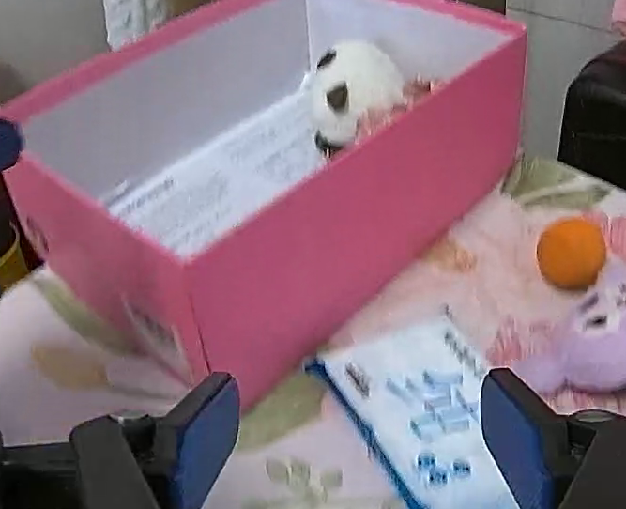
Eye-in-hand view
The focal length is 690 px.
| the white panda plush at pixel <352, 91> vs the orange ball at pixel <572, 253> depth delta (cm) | 9 |
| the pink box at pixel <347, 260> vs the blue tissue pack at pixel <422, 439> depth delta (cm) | 7 |
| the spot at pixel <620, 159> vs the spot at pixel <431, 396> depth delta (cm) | 55 |
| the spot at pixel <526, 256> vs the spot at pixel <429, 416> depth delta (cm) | 11 |
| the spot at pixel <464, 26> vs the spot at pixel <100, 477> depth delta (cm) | 37 |
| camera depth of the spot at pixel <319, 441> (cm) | 33 |
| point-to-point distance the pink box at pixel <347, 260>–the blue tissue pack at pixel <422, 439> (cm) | 11 |
